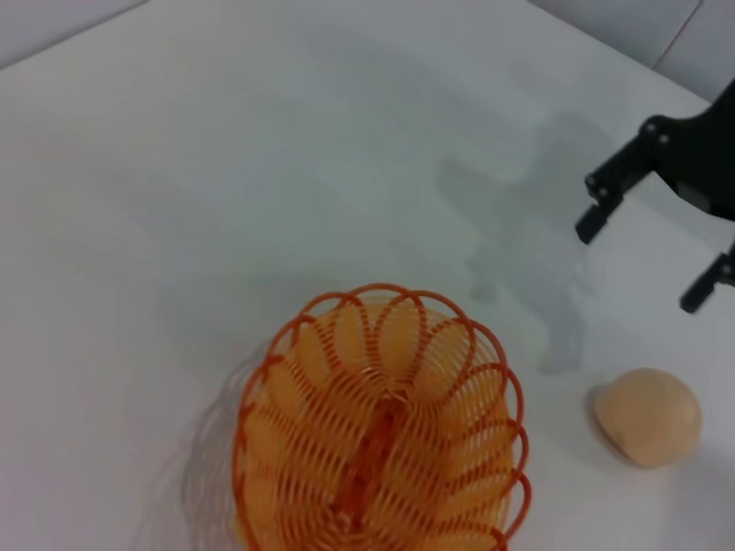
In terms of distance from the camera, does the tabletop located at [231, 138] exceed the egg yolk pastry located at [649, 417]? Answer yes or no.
yes

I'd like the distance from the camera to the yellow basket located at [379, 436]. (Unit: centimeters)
~34.7 cm

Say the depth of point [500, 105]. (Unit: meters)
~0.634 m

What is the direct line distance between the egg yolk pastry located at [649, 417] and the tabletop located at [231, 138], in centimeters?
~31.9 cm

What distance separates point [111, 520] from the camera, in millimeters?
~302 mm

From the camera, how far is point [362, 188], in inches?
~19.6 in

